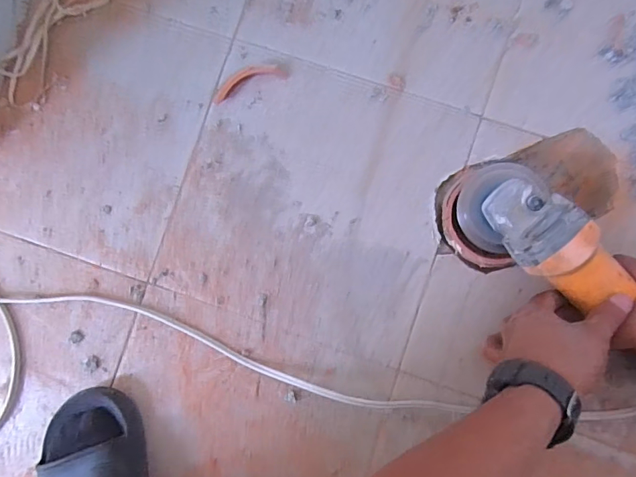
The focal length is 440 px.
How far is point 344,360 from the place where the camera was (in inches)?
19.27

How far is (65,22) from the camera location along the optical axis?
534 millimetres

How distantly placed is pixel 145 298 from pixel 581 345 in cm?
43.8

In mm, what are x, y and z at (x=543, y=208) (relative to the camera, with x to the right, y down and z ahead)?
(215, -29, 421)

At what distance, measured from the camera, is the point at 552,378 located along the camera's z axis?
0.334 metres

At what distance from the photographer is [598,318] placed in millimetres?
382

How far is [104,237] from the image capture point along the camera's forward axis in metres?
0.514

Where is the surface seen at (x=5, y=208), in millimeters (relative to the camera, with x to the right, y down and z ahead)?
(-374, -36, 528)

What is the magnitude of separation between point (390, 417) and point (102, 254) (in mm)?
376

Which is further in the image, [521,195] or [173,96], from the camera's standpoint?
[173,96]

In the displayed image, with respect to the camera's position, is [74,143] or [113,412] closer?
[113,412]

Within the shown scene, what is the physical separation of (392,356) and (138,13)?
1.638 ft

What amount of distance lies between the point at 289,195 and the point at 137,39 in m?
0.263

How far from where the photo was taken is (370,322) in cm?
49.1

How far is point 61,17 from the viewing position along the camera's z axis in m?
0.534

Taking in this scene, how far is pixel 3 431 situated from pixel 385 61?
0.613 meters

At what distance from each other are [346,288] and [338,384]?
106 mm

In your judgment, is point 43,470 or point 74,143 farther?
point 74,143

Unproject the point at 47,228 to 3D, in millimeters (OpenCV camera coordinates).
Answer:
(-321, -11, 522)

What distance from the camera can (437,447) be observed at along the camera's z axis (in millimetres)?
267

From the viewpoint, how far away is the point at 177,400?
0.496 meters
